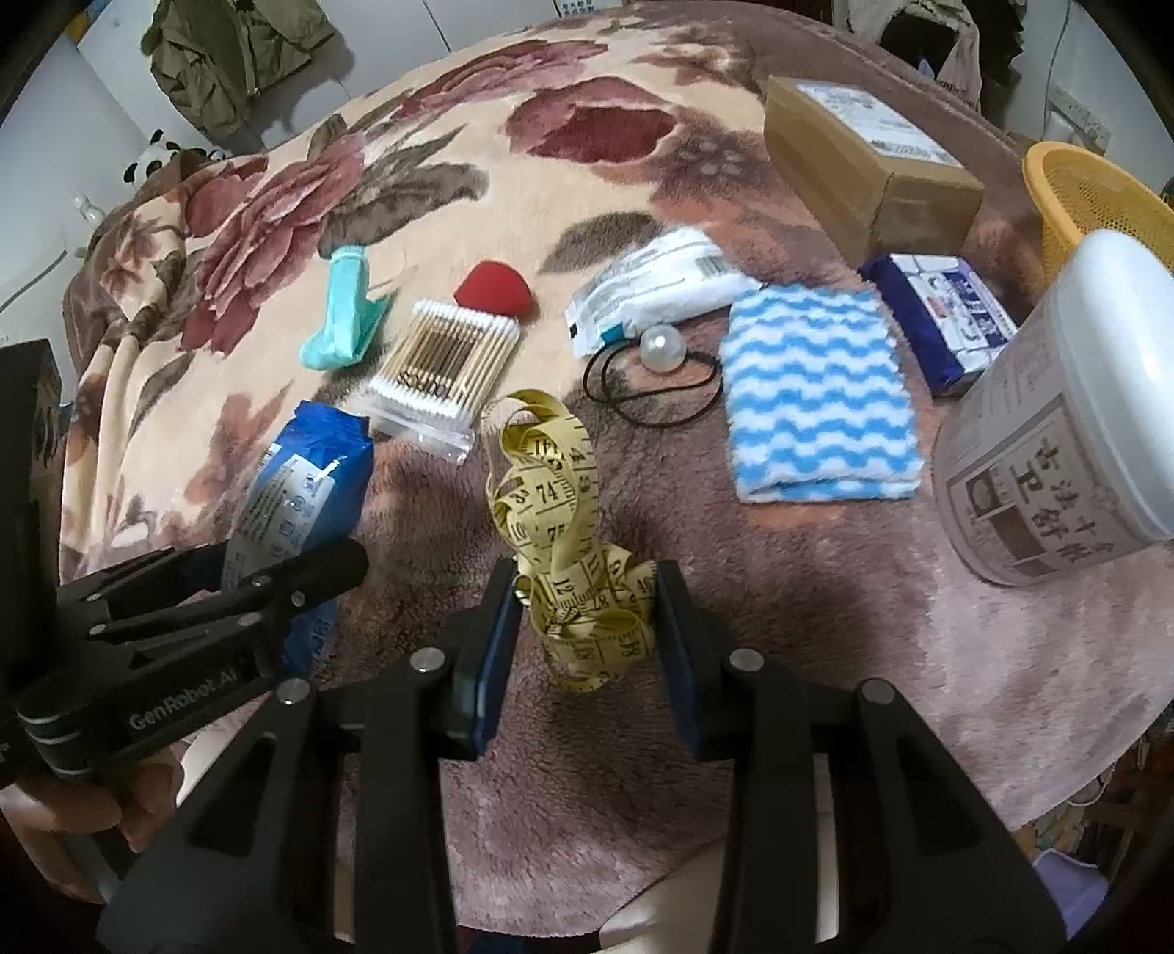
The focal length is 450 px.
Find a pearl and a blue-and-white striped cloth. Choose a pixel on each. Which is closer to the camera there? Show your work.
Pearl: at (661, 366), depth ≈ 21.7 cm
Blue-and-white striped cloth: at (815, 395), depth ≈ 17.0 cm
Compare the depths: 17.0 < 21.7
Closer: blue-and-white striped cloth
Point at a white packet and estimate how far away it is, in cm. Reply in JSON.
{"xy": [654, 289], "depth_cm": 21.3}
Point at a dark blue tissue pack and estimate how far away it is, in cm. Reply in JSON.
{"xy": [947, 315], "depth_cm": 17.4}
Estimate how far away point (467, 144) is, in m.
0.409
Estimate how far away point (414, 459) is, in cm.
25.2
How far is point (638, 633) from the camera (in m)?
0.109
